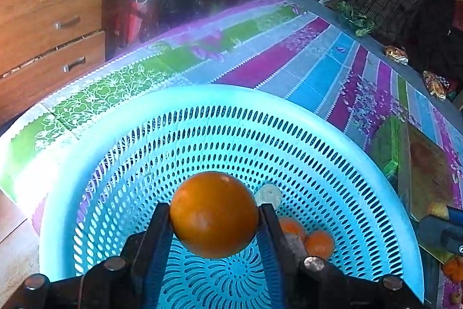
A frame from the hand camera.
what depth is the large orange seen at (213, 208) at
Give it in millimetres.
103 mm.
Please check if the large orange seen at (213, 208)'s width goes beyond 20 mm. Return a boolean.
True
